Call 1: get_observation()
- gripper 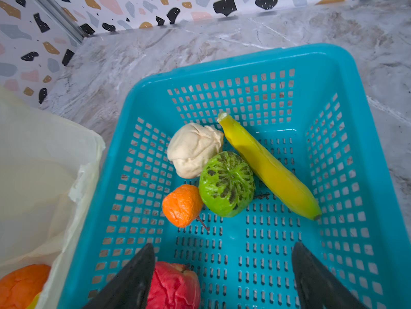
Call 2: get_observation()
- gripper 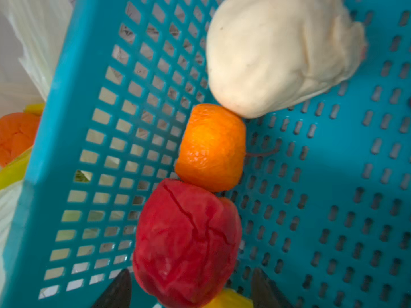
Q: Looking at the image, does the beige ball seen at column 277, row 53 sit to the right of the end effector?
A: Yep.
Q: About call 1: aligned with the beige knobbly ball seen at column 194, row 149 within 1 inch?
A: Nope.
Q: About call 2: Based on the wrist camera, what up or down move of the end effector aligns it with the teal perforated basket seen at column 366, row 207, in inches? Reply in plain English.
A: Jog 0.6 inches up.
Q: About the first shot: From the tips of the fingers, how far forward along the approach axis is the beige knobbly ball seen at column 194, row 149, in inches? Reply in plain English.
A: The beige knobbly ball seen at column 194, row 149: 5.6 inches.
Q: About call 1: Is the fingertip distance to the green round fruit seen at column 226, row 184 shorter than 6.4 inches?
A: Yep.
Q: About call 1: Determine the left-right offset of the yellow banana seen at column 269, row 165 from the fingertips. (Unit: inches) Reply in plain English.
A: 2.4 inches to the right.
